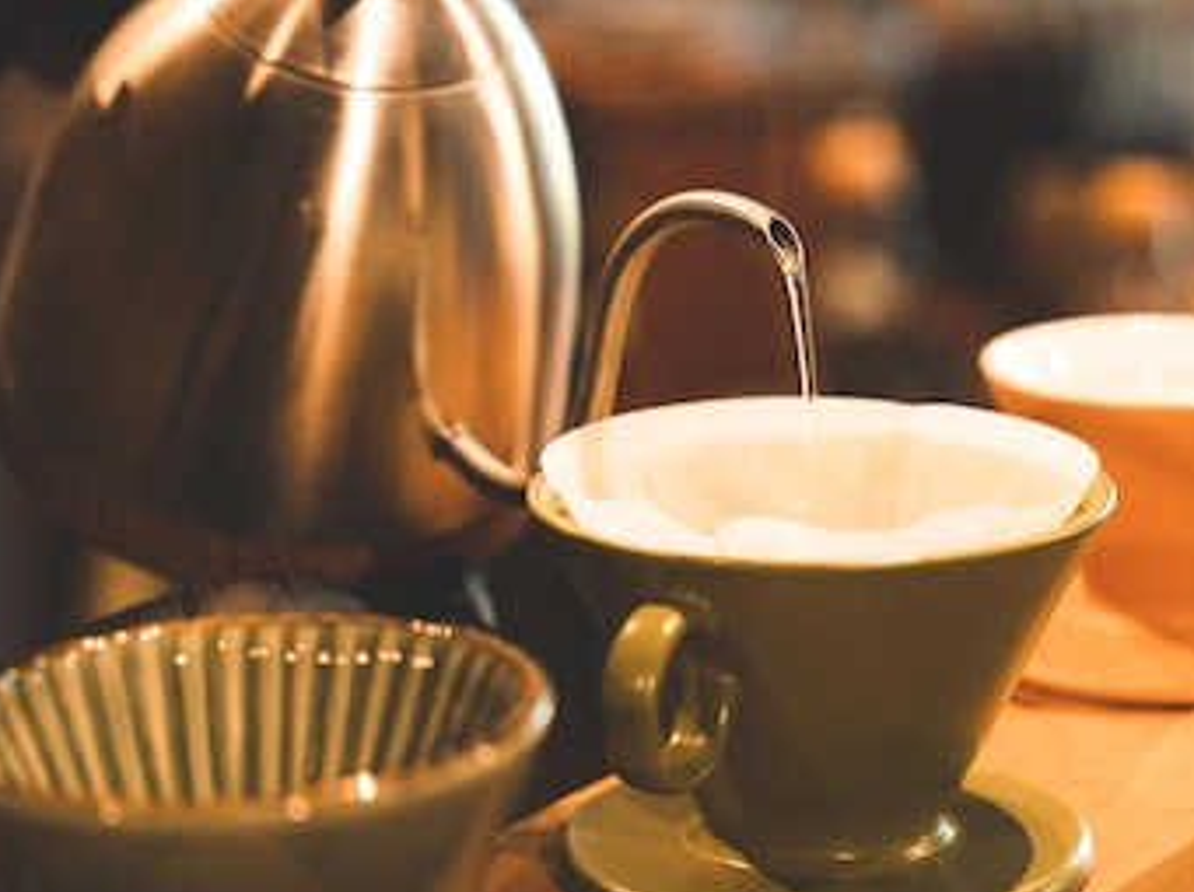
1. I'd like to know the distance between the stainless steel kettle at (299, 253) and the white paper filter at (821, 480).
14.4 cm
